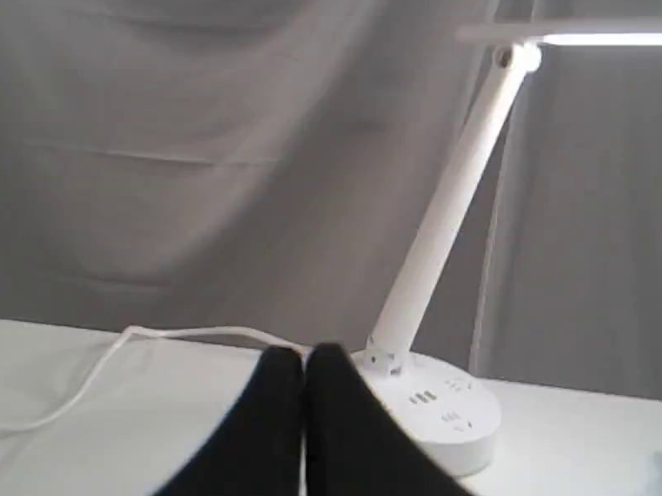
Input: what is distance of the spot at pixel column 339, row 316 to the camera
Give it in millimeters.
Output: Around 1498 mm.
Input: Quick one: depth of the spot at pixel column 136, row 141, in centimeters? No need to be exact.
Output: Around 146 cm.
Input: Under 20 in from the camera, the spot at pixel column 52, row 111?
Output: No.
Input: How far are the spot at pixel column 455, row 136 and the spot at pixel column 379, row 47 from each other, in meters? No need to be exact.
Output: Around 0.23 m.
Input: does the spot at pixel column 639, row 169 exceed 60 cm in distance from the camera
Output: Yes.
